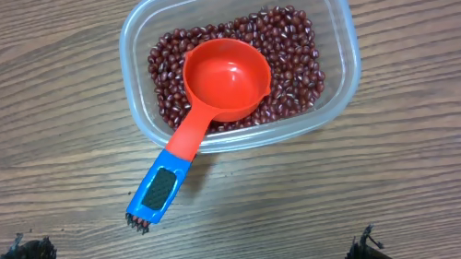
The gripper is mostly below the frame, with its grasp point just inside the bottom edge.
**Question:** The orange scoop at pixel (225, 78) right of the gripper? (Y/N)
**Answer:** Y

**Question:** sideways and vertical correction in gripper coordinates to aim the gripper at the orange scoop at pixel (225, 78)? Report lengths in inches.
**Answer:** 0.7 in right; 0.9 in up

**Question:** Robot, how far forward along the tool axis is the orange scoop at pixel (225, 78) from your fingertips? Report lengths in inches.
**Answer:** 6.7 in

